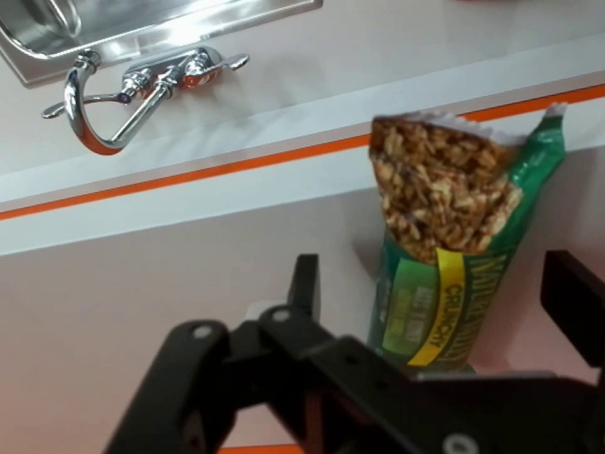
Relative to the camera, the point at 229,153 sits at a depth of 25.8 in.
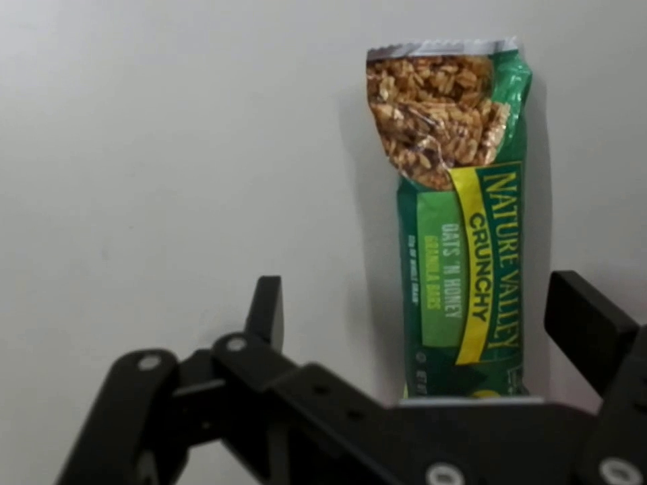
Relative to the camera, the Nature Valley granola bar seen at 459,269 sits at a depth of 6.0 in.
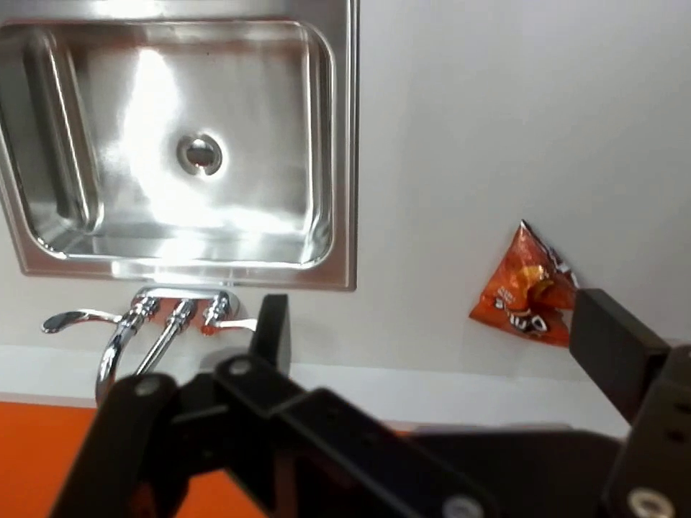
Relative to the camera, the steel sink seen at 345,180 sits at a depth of 25.4 in.
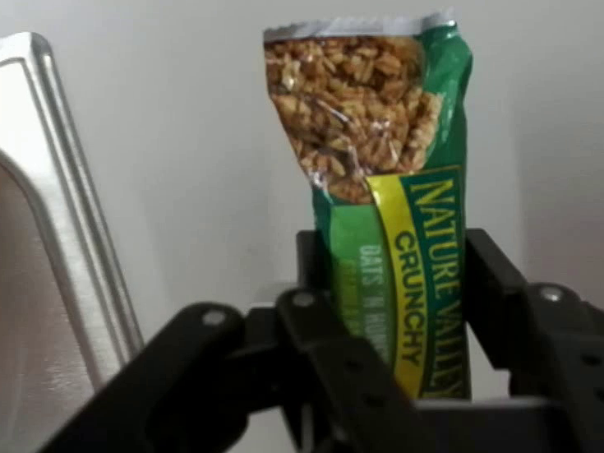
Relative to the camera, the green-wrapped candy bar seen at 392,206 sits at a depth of 5.7 in.
